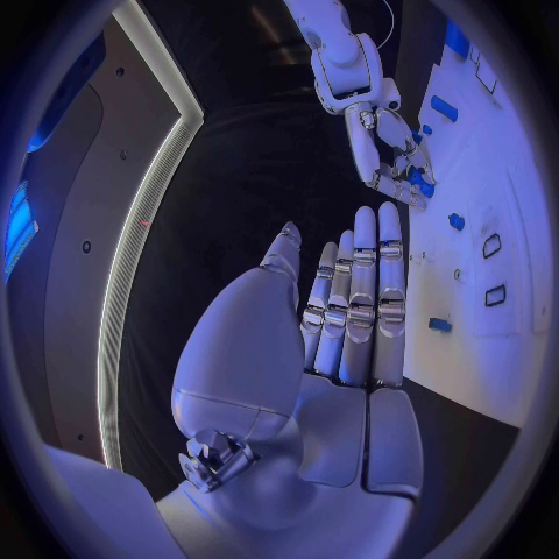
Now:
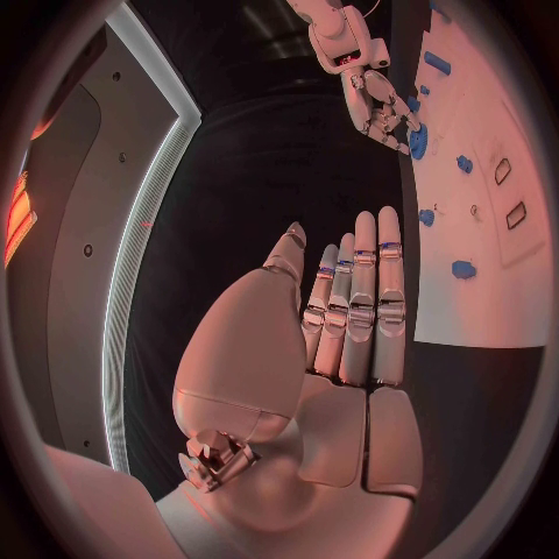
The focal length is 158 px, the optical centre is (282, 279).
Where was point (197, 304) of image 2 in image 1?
[193, 307]
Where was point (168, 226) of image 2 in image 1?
[167, 226]
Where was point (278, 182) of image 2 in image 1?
[277, 192]
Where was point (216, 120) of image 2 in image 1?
[218, 122]
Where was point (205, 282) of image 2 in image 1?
[202, 286]
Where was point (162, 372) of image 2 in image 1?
[157, 370]
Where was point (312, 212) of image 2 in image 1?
[309, 225]
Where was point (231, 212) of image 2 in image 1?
[229, 218]
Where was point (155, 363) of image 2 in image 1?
[150, 361]
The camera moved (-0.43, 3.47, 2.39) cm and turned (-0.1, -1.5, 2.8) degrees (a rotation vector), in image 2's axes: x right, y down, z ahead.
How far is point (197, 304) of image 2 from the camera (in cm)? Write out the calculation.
In image 1: (193, 307)
Lens distortion: too large to triangulate
Depth ≈ 70.5 cm
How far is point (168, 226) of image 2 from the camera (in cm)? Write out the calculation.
In image 1: (167, 226)
Lens distortion: too large to triangulate
Depth ≈ 89.4 cm
